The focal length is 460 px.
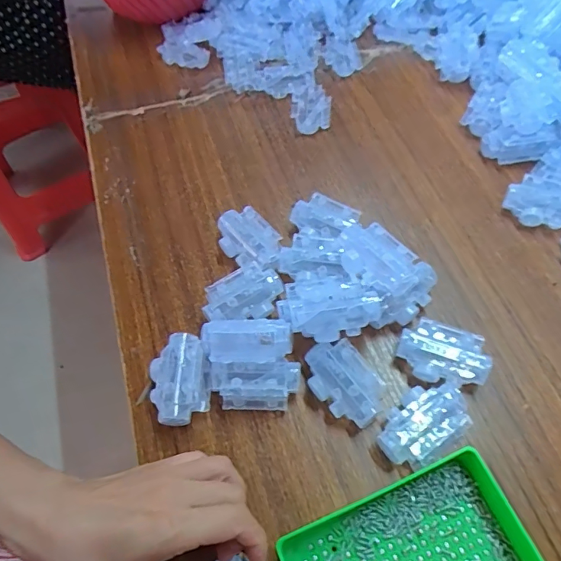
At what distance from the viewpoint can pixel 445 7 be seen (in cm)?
58.8

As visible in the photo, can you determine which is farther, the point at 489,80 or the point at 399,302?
the point at 489,80

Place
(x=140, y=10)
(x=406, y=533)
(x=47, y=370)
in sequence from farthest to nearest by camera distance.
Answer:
(x=47, y=370) → (x=140, y=10) → (x=406, y=533)

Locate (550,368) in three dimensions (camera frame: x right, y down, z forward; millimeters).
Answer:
(223, 73, 380)

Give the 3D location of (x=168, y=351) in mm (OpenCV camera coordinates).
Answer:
(-90, 57, 370)

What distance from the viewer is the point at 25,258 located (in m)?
1.17

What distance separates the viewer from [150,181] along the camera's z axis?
49.1 cm

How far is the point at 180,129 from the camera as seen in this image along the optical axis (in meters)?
0.53

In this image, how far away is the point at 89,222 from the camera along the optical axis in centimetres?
115.2

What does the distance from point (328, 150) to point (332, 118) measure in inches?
2.18

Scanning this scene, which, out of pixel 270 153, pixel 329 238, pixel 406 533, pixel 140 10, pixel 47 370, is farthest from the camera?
pixel 47 370

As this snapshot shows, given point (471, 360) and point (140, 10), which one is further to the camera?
point (140, 10)

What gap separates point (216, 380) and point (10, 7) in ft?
2.62

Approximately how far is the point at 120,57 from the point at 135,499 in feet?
1.73

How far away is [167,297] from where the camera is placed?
1.379 feet

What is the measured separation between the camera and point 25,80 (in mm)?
868

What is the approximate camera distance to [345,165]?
0.49 m

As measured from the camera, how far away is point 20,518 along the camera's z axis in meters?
0.27

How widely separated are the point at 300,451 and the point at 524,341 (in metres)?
0.21

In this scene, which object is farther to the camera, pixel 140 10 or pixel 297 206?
pixel 140 10

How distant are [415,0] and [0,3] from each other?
2.219 feet

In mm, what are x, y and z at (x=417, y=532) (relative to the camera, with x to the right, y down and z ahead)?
(93, 171, 313)

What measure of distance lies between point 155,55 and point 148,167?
175mm
